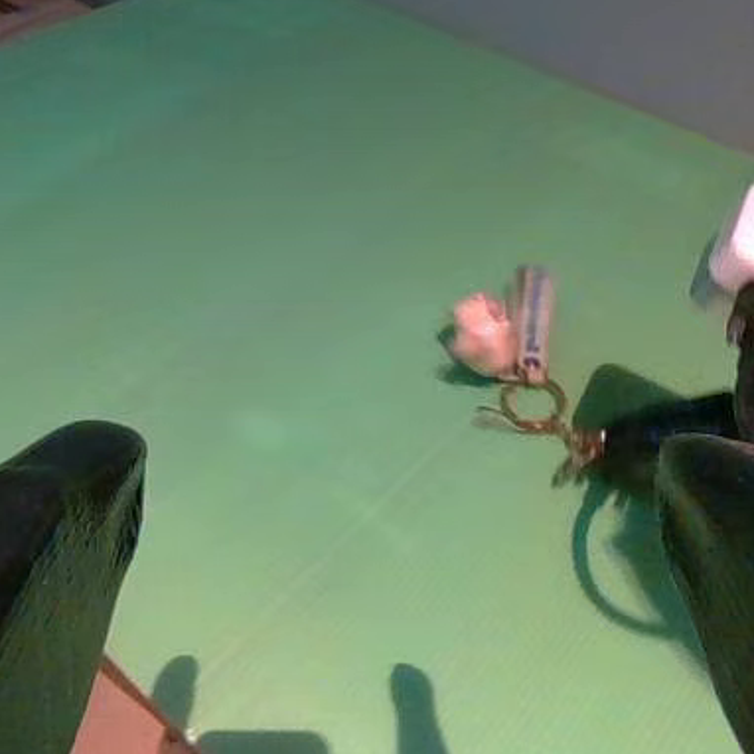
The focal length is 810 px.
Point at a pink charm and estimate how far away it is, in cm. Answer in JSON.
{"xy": [482, 344], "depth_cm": 34.8}
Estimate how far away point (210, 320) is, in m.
0.384
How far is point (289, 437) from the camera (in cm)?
34.1
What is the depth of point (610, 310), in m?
0.392
